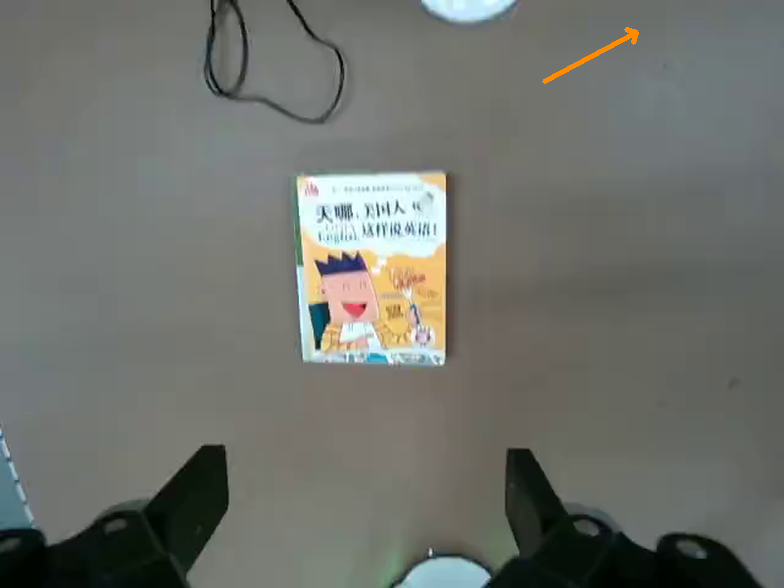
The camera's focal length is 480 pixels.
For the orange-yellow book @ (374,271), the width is 18.7 cm.
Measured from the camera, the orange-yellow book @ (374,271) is 58.8 cm away.
